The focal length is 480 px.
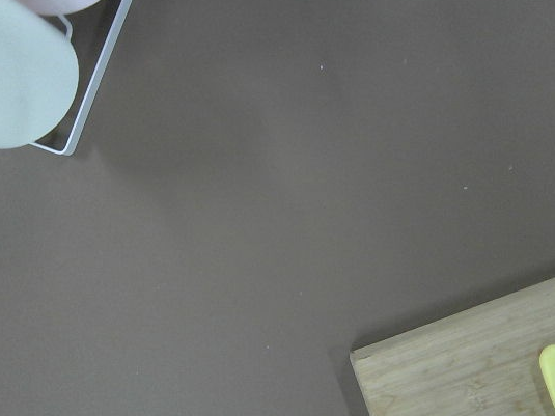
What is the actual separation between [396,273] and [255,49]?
0.189 m

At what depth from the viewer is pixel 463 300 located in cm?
35.2

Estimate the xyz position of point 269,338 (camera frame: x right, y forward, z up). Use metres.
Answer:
(-0.006, 0.346, -0.093)

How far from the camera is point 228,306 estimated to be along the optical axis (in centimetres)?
34.4

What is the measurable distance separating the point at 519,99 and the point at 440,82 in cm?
5.9

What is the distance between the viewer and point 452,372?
1.106 ft

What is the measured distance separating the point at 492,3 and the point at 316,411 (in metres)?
0.318

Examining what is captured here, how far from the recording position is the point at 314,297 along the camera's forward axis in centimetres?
34.7

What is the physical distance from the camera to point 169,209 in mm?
339

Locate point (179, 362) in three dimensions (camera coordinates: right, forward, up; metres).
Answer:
(-0.069, 0.343, -0.109)

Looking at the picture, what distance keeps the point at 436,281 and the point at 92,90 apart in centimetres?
27.7

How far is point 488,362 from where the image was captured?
0.338 m

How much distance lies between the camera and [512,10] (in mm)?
349

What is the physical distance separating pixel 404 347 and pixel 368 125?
0.512 feet

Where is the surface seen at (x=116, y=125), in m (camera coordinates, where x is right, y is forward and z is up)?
(-0.113, 0.335, 0.059)

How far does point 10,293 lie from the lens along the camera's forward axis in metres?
0.334

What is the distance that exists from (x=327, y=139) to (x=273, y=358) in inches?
6.31

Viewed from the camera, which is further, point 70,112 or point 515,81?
point 515,81

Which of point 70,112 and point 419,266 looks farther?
point 419,266

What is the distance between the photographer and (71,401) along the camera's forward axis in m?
0.339
